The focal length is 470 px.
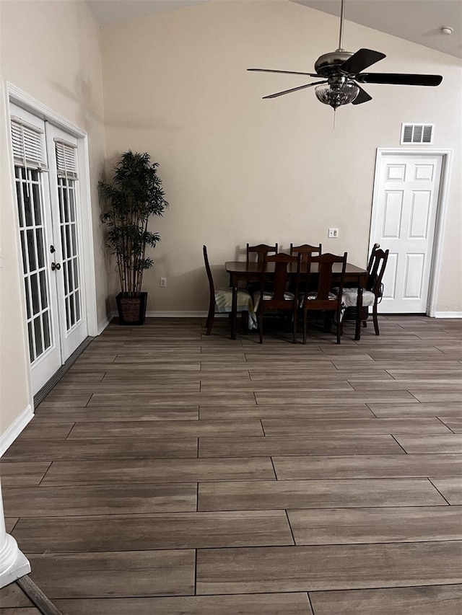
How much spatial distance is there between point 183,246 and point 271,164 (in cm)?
147

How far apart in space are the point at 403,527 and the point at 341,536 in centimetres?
30

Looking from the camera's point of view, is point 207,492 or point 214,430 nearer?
point 207,492

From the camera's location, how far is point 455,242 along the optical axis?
238 inches

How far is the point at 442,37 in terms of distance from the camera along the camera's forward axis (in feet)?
17.1

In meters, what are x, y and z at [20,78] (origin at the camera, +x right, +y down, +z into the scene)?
(-1.37, -1.49, 3.04)

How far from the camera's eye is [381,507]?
7.46 feet

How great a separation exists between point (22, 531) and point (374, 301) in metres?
4.22

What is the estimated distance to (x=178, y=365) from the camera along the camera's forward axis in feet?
13.8

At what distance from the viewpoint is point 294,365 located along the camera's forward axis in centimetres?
427

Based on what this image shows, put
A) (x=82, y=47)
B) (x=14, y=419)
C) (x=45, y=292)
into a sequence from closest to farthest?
1. (x=14, y=419)
2. (x=45, y=292)
3. (x=82, y=47)

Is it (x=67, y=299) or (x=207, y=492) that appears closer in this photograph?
(x=207, y=492)

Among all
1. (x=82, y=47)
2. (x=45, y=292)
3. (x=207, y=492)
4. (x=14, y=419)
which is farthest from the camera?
(x=82, y=47)

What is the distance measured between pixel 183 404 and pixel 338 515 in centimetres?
148

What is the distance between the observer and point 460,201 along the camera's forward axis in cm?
594

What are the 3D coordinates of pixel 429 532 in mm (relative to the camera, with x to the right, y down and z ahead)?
(889, 1011, 2102)

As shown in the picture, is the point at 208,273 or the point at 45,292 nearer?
the point at 45,292

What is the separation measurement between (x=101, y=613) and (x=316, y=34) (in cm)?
592

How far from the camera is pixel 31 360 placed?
3.38 m

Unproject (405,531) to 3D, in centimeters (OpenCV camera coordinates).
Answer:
(78, 101, 211)

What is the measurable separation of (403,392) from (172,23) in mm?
4750

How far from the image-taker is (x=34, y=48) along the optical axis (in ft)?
10.8

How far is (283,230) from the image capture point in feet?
19.3
